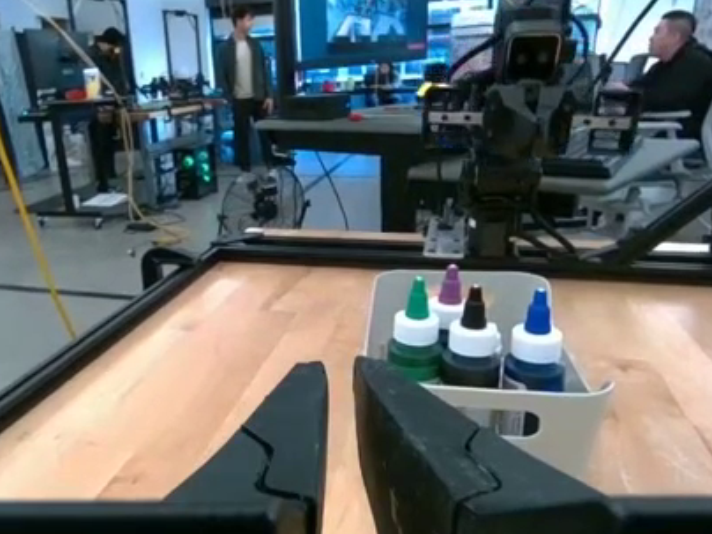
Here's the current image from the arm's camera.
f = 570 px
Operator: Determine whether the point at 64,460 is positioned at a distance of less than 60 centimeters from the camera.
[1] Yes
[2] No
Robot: 1
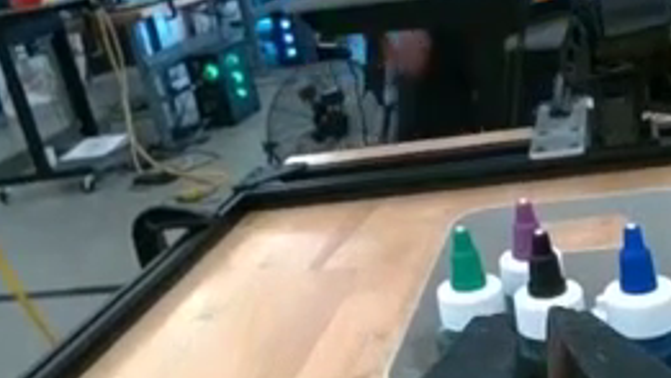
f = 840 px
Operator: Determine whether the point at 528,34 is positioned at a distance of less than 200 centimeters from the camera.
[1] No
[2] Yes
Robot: 2
